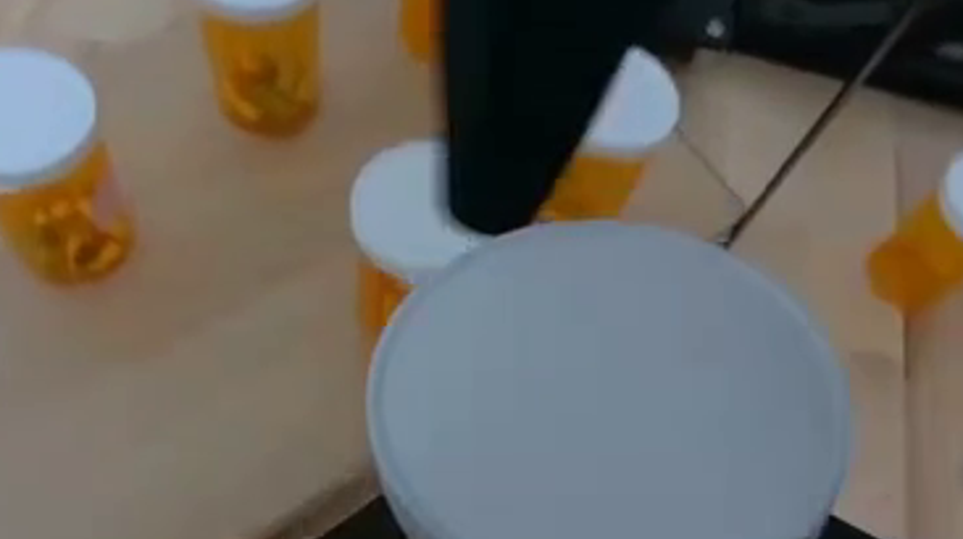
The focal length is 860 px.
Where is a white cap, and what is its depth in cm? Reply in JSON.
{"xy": [609, 416], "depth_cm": 7.9}
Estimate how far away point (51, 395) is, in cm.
27.3
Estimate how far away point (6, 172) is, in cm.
23.0
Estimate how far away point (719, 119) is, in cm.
43.3
